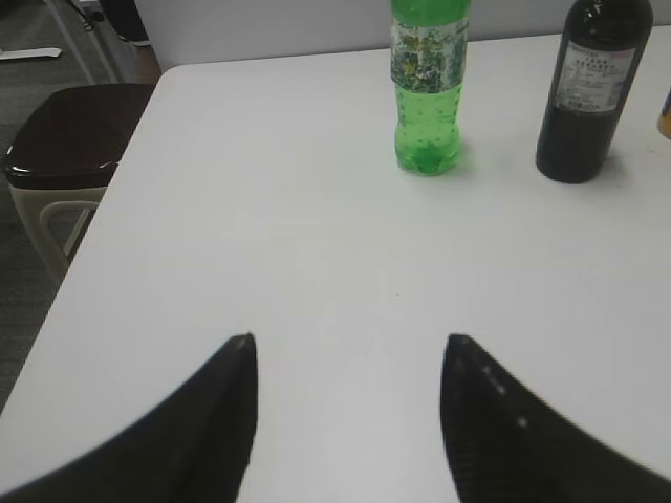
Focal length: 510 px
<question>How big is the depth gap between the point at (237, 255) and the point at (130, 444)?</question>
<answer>roughly 0.334 m</answer>
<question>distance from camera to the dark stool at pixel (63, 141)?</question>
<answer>roughly 0.758 m</answer>
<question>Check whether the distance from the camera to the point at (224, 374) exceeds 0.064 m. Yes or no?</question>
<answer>yes</answer>
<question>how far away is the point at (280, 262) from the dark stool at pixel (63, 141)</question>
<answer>roughly 0.530 m</answer>
